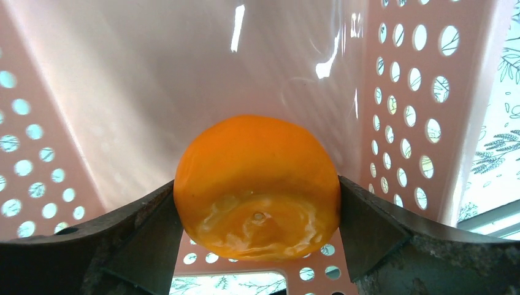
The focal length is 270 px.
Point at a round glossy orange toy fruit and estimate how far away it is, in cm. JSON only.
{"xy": [257, 166], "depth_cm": 10.5}
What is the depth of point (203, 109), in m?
0.164
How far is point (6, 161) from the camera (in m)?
0.135
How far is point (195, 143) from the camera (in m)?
0.119
